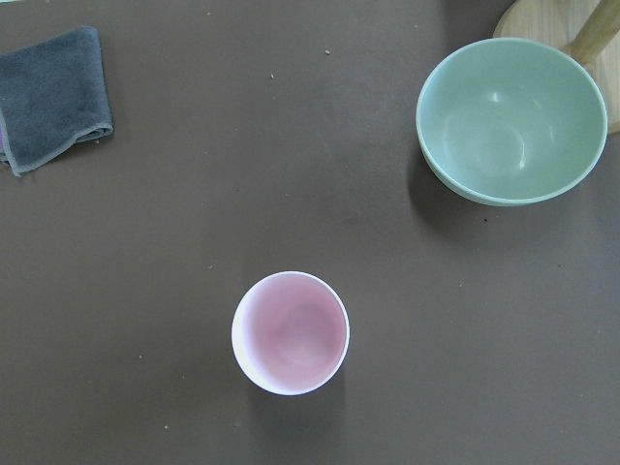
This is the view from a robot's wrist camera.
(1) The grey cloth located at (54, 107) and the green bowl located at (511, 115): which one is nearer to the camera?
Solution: The green bowl, I think.
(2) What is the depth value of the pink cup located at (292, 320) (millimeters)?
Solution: It's 364 mm away.
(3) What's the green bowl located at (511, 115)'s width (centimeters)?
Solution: It's about 13.1 cm across.
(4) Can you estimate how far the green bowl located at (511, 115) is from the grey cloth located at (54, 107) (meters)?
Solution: Best guess: 0.420 m.
